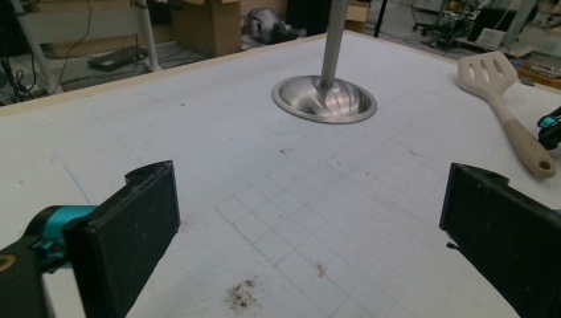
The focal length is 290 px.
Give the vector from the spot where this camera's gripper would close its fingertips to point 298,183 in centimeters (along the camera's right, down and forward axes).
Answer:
(0.7, 1.5, 15.4)

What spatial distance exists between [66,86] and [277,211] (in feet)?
6.469

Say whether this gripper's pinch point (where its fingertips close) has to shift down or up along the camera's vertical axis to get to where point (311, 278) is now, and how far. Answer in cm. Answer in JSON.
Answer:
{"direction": "down", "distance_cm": 7.4}

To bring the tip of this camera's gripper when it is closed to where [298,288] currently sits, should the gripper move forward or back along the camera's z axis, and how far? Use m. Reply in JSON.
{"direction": "forward", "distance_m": 0.074}

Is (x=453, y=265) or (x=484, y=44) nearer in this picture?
(x=453, y=265)

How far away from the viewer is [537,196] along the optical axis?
0.280 meters

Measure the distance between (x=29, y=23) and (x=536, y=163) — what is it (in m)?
1.957

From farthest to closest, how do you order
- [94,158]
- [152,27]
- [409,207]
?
[152,27], [94,158], [409,207]

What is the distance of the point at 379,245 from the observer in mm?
219

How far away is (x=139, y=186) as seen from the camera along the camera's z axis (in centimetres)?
7.0

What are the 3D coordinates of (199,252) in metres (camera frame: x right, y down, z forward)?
(-0.058, 0.066, 0.203)

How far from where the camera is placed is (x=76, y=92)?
1.237 feet

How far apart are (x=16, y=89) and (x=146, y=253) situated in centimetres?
170.0

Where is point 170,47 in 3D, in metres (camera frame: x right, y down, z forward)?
(-0.906, -0.914, 2.338)

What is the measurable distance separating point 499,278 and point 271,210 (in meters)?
0.179

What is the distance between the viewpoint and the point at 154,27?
7.360 feet

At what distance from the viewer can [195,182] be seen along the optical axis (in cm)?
25.9

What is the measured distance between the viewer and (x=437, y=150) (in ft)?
1.083

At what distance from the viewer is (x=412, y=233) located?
0.231m

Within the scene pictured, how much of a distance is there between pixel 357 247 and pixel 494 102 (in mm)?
374

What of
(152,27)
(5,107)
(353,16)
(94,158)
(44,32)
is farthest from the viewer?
(353,16)

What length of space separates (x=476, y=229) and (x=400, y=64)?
557 mm

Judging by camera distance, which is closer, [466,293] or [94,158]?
[466,293]

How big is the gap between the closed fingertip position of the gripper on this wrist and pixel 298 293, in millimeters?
107

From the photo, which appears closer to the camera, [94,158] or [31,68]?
[94,158]

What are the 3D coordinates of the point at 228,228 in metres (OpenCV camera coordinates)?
(-0.040, 0.054, 0.221)

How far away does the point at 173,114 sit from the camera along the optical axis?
0.350m
